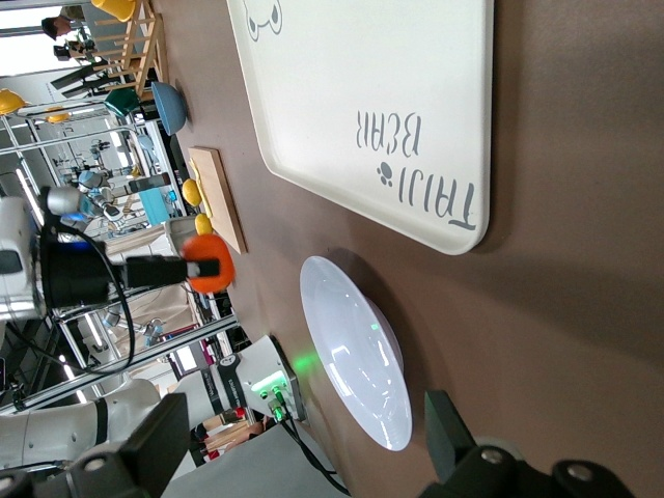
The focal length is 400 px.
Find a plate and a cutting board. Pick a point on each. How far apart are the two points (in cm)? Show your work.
Plate: pixel (354, 337), depth ~ 47.0 cm
Cutting board: pixel (224, 218), depth ~ 96.8 cm
Gap in the image plane ~ 33.9 cm
Depth gap = 96.8 - 47.0 = 49.8 cm
Distance = sqrt(gap in the image plane**2 + depth gap**2) = sqrt(33.9**2 + 49.8**2) = 60.2 cm
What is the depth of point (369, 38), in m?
0.274
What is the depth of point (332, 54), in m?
0.321
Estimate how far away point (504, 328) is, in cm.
25.6
